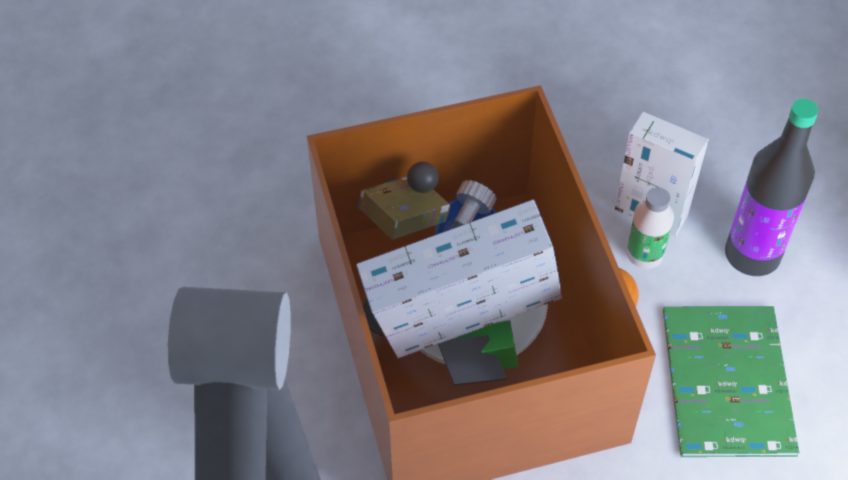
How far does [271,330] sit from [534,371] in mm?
852

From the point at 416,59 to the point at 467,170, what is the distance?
0.293 meters

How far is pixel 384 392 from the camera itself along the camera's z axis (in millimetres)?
1436

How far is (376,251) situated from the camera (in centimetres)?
179.9

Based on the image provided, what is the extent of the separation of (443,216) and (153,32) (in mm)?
620

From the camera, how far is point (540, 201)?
178.7 cm

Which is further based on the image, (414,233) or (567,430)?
(414,233)

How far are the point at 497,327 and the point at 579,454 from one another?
183mm

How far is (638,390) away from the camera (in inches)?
59.95

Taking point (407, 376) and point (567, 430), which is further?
point (407, 376)

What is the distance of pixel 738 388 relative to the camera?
65.87 inches

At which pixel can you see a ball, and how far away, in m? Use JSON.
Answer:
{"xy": [422, 177], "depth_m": 1.659}

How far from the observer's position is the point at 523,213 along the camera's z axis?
4.868ft

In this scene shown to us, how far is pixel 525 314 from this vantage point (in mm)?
1725

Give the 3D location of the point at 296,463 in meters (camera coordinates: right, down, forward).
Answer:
(-0.110, 0.192, 1.155)

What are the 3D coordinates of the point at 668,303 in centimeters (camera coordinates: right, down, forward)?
(31.9, 8.3, 175.5)

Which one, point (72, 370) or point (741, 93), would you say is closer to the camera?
point (72, 370)

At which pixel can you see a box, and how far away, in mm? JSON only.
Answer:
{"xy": [462, 279], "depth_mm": 1464}

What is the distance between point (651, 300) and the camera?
1.757 meters
